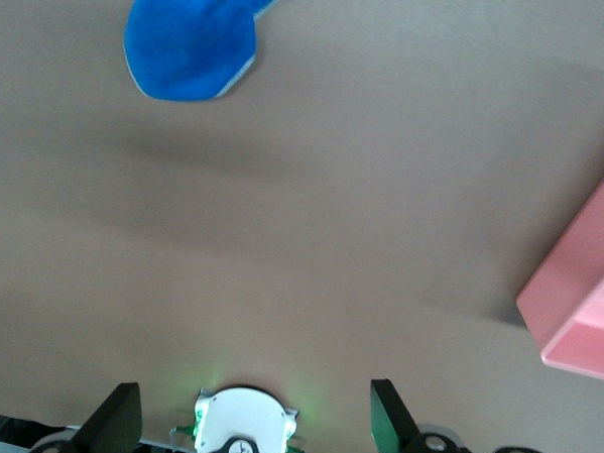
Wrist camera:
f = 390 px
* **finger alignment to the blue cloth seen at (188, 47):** left by 8 cm; up by 22 cm
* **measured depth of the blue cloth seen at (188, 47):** 38 cm
